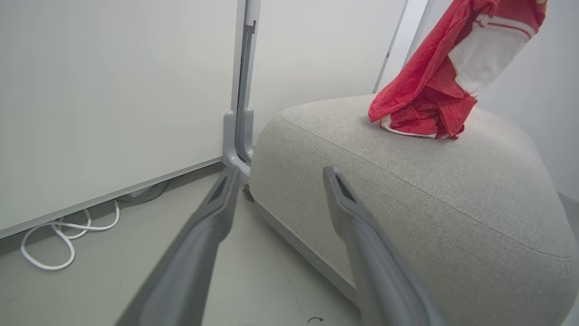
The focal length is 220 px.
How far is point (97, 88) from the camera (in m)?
0.422
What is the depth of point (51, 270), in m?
0.423
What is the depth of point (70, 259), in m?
0.446
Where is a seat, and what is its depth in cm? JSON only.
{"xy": [406, 203], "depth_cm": 30.7}
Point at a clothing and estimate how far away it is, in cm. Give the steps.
Position in the image: (425, 90)
Edges: (426, 36), (489, 83)
Size in the image = sqrt((489 - 426)^2 + (83 - 36)^2) = 79 px
Real size ≈ 12.6 cm
Distance = focal length * real size / size in the image = 220 * 12.6 / 79 = 35.1 cm
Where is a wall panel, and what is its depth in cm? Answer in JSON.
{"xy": [113, 113], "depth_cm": 46.2}
